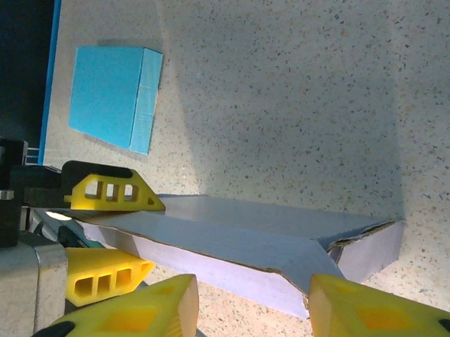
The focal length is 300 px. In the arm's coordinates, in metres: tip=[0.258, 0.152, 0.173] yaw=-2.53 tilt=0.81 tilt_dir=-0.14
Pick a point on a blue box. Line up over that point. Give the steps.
Blue box: pixel (116, 80)
Going straight down, the gripper lands at: (270, 282)
Offset right in the picture ~ -0.326 m
Offset up in the picture ~ 0.183 m
Picture right, in the arm's axes = (cos(yaw), sin(yaw)) = (cos(-2.53), sin(-2.53)) = (-0.819, -0.574)
Picture up, in the arm's axes = (-sin(yaw), cos(yaw)) = (0.574, -0.819)
Move = offset right * picture right + offset up * picture up = -0.326 * (-0.819, -0.574) + 0.183 * (0.574, -0.819) = (0.372, 0.037) m
Target = tip + move = (0.258, 0.152) + (0.372, 0.037) = (0.630, 0.189) m
Distance to move = sqrt(0.372**2 + 0.037**2) = 0.374 m
Lined up before the move (within 0.02 m)? 0.374 >= 0.02, so no
